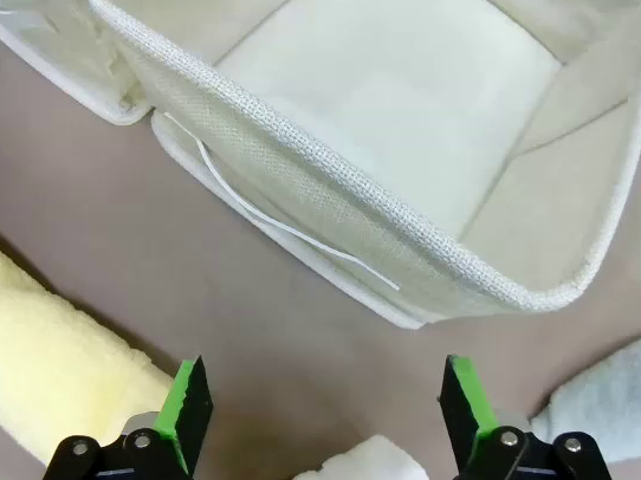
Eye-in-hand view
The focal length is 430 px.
What's the depth to the cream fabric bin at x=291, y=128?
1) 38.1cm 2) 21.4cm 3) 6.7cm 4) 12.0cm
4
Not the pixel distance, the real one: how far is the cream fabric bin at x=291, y=128 from the point at x=256, y=455?
1) 62.4cm 2) 34.9cm 3) 19.5cm
3
How far from the camera would you say the point at x=49, y=380 is?
1) 9.9cm 2) 23.4cm 3) 15.2cm
3
If you stretched a string from the point at x=610, y=425 straight to the point at x=75, y=393, how long would it be?
1) 30.0cm 2) 14.6cm
1
closer one? the point at x=489, y=67 / the point at x=610, y=425
1) the point at x=489, y=67 2) the point at x=610, y=425
2
nearer the camera? the point at x=75, y=393 or the point at x=355, y=383
1) the point at x=75, y=393 2) the point at x=355, y=383
1
